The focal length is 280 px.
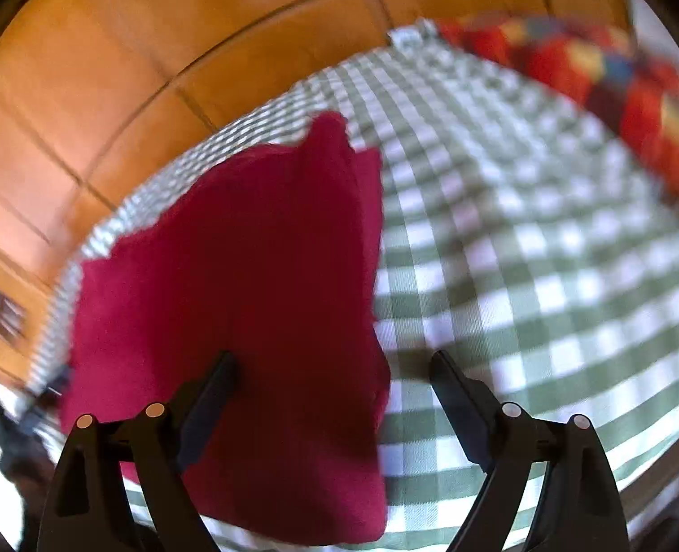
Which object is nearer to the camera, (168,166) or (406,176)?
(406,176)

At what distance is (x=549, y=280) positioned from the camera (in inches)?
4.16

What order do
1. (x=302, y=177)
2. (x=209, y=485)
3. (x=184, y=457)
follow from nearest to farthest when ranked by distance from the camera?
(x=184, y=457) < (x=209, y=485) < (x=302, y=177)

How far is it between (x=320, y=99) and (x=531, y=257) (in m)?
0.31

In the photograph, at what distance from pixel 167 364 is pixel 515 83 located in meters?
0.36

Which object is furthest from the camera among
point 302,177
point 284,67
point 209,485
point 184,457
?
point 284,67

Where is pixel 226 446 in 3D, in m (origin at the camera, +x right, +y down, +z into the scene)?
(-0.053, 0.080, 0.105)

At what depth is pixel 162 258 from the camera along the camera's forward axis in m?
0.18

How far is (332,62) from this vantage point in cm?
39.4

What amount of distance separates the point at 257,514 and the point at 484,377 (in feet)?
0.39

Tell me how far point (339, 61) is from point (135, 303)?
1.618 ft

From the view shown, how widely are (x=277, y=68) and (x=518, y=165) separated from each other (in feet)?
1.48

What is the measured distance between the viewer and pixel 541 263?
110mm

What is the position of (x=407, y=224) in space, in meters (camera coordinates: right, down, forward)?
(0.041, -0.031, 0.163)

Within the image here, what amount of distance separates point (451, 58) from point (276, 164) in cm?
25.3

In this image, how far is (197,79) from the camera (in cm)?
37.1

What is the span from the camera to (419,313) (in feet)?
0.42

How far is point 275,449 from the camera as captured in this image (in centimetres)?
10.0

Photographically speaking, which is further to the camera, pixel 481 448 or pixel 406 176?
pixel 406 176

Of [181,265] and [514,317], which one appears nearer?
[514,317]

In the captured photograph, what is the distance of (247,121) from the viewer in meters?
0.36

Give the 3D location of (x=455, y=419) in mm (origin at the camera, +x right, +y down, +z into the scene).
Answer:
(42, 52, 84)

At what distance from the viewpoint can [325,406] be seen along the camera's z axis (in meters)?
0.10
